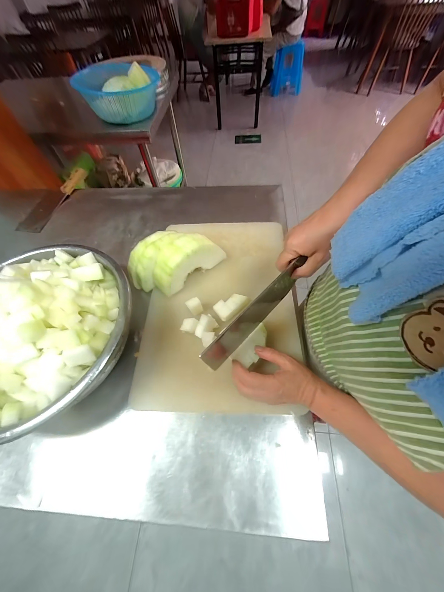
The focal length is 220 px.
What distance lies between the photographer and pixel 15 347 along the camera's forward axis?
0.31 meters

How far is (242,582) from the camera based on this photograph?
0.81m

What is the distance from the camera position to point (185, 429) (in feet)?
1.23

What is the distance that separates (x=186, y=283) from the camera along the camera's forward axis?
19.48 inches

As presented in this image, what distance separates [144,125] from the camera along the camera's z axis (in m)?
1.06

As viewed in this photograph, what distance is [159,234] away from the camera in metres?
0.46

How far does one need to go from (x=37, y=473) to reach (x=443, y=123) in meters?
0.75

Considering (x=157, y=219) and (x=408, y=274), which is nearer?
(x=408, y=274)

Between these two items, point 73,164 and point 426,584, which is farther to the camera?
point 73,164

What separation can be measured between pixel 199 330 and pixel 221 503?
0.26 m

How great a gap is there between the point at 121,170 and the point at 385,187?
193.1cm

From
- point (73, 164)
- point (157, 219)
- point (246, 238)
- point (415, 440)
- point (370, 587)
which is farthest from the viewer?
point (73, 164)

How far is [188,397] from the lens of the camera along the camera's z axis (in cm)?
38.0

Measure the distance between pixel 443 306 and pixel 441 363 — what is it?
46 mm

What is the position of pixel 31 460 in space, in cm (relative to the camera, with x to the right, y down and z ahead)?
(-33.1, 28.6, 37.9)

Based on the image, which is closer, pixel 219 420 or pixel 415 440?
pixel 415 440

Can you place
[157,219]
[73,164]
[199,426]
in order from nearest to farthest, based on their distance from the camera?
1. [199,426]
2. [157,219]
3. [73,164]

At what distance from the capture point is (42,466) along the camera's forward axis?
0.38 metres

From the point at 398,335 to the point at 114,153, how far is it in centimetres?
206.5

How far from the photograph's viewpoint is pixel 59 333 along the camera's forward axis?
0.32 metres

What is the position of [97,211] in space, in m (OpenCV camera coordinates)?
(-0.392, -0.265, 0.688)

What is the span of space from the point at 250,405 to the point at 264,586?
3.249 ft

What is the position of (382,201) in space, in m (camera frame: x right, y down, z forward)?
(0.144, -0.085, 0.197)
